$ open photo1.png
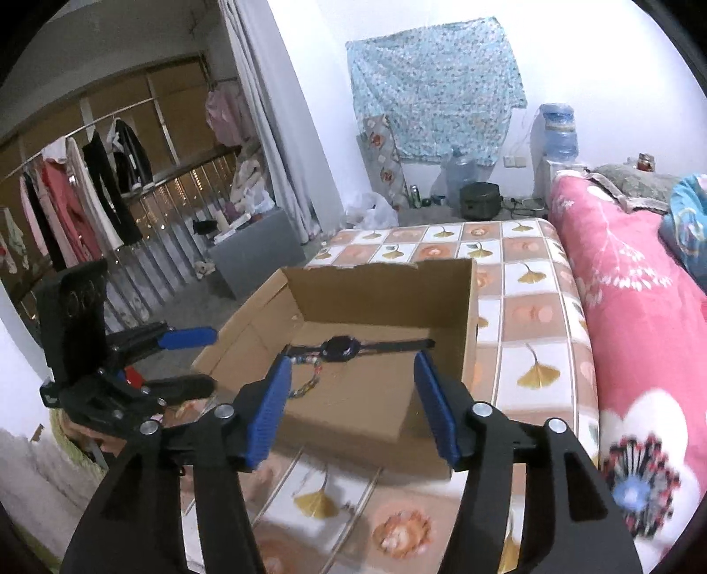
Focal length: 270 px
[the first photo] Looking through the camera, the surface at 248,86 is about 4.5 feet away.
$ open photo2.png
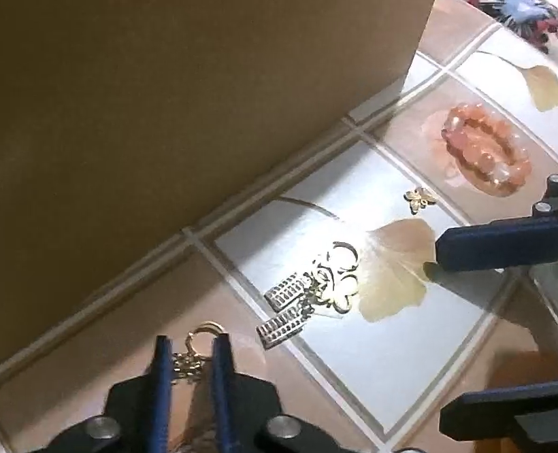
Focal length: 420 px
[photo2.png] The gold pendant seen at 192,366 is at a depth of 0.4 feet.
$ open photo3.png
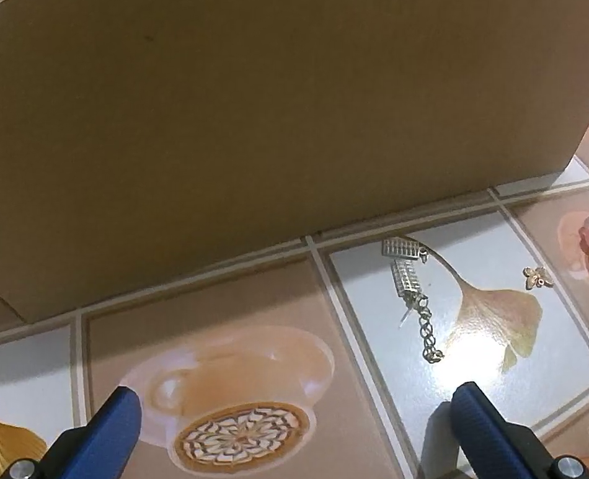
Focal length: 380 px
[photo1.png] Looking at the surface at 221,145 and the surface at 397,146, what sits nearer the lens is the surface at 397,146.
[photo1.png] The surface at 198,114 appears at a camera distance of 6.8 feet.
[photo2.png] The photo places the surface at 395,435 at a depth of 0.4 feet.
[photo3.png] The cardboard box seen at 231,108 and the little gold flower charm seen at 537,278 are 0.5 feet apart.
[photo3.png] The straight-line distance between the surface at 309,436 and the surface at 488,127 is 0.4 feet.
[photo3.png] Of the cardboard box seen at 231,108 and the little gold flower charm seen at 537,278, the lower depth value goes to the cardboard box.
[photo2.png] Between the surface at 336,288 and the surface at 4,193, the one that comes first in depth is the surface at 4,193.
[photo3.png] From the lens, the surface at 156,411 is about 0.4 feet away.
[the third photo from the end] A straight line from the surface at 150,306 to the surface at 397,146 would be 8.5 feet long.
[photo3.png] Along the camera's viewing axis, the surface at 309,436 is 0.4 feet out.
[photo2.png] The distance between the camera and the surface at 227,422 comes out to 0.3 feet.
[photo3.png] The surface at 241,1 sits 0.2 feet from the camera.
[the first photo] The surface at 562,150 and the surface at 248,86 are 7.0 feet apart.
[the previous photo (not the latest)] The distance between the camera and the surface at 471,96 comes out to 0.7 feet.
